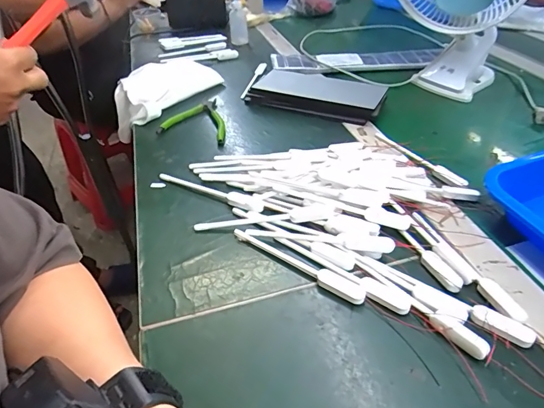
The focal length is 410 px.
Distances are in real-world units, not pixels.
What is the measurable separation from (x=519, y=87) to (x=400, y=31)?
30.8 centimetres

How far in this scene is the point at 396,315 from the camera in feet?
1.139

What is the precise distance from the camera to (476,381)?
11.85 inches

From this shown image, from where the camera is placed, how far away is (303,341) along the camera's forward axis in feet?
1.101

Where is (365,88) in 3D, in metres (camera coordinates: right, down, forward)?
(0.140, -0.172, 0.596)

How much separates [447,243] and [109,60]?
1.302m

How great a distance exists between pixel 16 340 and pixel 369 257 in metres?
0.285

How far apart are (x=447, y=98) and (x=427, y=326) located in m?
0.452

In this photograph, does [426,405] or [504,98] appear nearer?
[426,405]

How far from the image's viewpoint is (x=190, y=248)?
0.414 m

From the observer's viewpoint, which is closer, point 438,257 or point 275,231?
point 438,257

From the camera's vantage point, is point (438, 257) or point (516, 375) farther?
point (438, 257)

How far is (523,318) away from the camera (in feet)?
1.080

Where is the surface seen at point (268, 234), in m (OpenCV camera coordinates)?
(-0.004, 0.030, 0.418)

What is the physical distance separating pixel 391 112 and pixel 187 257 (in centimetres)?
41.4

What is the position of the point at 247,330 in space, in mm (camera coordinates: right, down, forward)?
(-20, 104, 347)

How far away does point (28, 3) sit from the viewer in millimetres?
509

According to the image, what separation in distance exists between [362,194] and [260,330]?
0.592ft

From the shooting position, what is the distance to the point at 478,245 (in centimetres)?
40.0

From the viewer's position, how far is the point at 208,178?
0.494 metres

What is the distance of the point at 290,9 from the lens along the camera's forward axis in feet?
3.334

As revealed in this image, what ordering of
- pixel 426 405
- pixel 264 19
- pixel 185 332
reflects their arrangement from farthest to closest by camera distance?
pixel 264 19, pixel 185 332, pixel 426 405

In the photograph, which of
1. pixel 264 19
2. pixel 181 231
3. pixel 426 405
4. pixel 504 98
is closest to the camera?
pixel 426 405
